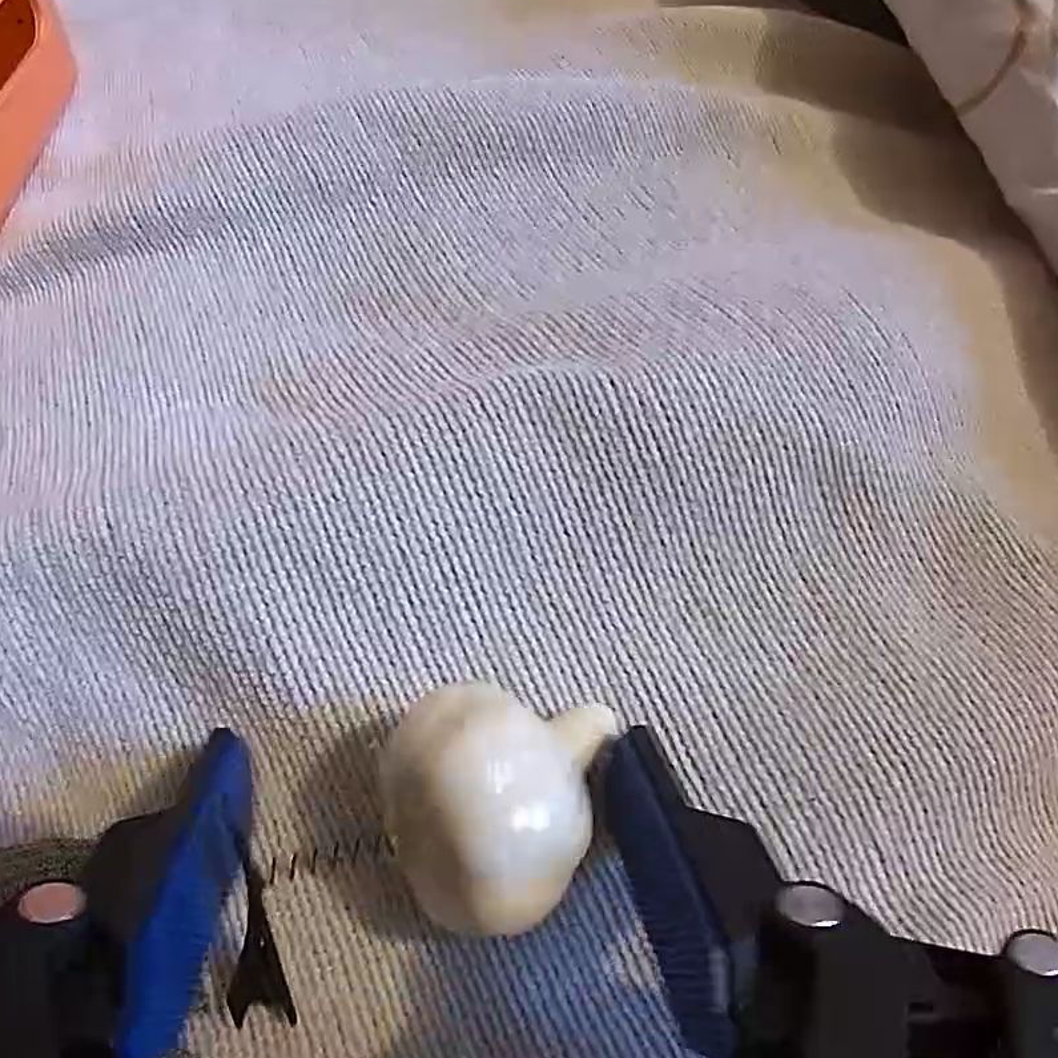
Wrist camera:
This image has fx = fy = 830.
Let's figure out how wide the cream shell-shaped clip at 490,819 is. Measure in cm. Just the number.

2.8

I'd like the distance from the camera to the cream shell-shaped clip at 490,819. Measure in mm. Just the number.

93

